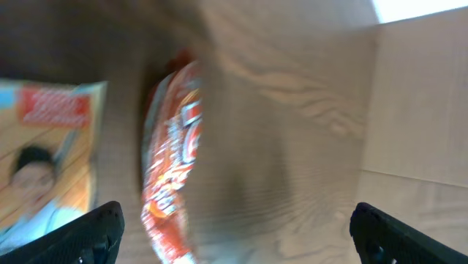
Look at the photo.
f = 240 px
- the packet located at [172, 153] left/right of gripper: left
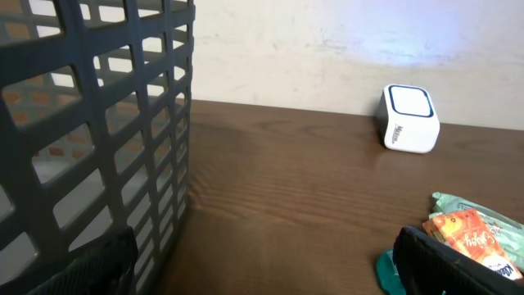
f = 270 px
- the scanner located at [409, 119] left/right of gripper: right
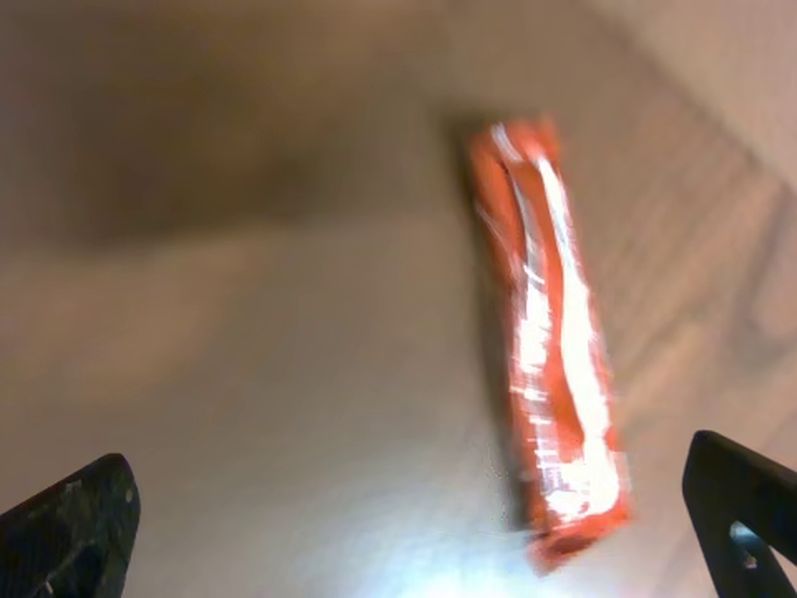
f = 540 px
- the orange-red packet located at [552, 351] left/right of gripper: right
